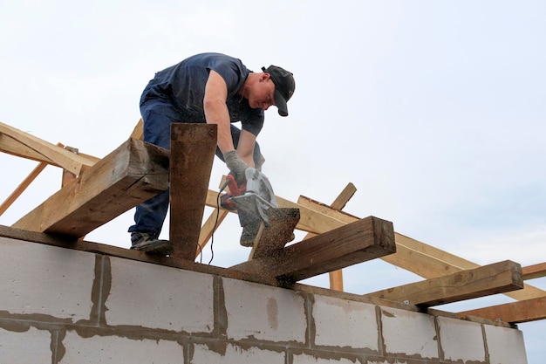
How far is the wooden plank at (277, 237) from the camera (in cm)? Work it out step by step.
Edges: (298, 209), (248, 260)
Actual size ~ 30.8 cm
Size in pixels = sqrt((298 - 248)**2 + (260 - 209)**2) = 71 px
Focal length ~ 590 px
Distance from the camera = focal length * actual size / size in pixels = 590 * 30.8 / 71 = 255.9 cm
